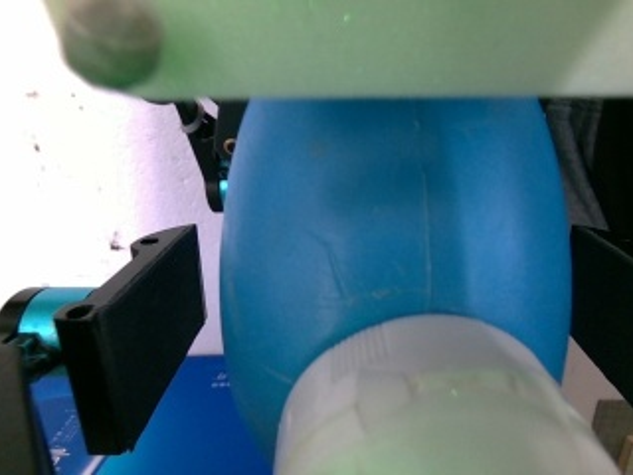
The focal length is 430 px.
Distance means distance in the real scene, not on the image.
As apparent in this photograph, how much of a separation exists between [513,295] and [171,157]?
25.6cm

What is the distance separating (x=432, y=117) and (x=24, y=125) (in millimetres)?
293

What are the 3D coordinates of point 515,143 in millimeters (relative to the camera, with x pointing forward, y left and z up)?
(62, -30, 14)

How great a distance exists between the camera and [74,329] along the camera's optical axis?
0.068m

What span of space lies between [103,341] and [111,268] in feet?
0.838

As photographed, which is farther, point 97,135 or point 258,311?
point 97,135

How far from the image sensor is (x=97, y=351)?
68 mm

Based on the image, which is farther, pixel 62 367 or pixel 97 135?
pixel 97 135

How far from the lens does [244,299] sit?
7.7 cm

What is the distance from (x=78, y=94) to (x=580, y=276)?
0.285 metres

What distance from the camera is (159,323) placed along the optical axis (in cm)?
8.5

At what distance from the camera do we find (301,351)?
60mm

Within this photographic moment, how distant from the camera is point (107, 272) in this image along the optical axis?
0.302 meters

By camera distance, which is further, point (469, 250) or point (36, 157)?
point (36, 157)

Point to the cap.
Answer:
(428, 416)

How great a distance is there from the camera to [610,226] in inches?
13.81

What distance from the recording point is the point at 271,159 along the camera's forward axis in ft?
0.210

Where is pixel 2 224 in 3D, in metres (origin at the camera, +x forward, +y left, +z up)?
(0.292, 0.205, 0.008)
